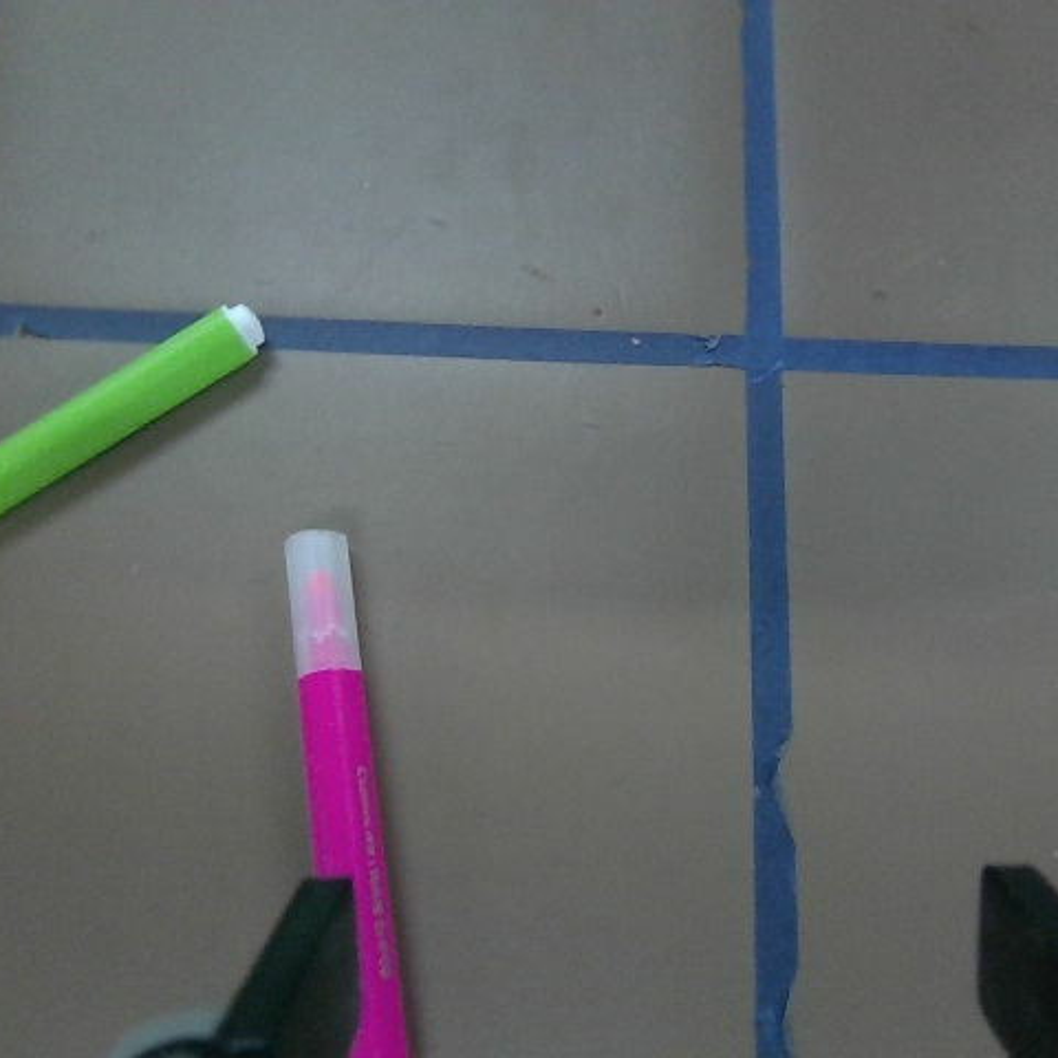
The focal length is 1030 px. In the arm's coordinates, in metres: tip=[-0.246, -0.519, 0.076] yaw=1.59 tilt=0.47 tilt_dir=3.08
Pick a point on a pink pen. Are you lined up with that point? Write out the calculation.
Pink pen: at (342, 816)
Where the gripper would land: (627, 903)
Offset right in the picture ≈ -0.066 m
Offset up in the picture ≈ 0.020 m
Picture right, in the arm's axes = (cos(yaw), sin(yaw)) = (cos(1.59), sin(1.59)) = (-0.019, 1.000)
Picture up, in the arm's axes = (-sin(yaw), cos(yaw)) = (-1.000, -0.019)
Move = offset right * picture right + offset up * picture up = -0.066 * (-0.019, 1.000) + 0.020 * (-1.000, -0.019) = (-0.019, -0.066) m
New position = tip + move = (-0.246, -0.519) + (-0.019, -0.066) = (-0.265, -0.585) m
Distance to move = sqrt((-0.019)^2 + (-0.066)^2) = 0.069 m
Lined up (within 0.02 m)? 0.069 >= 0.02, so no
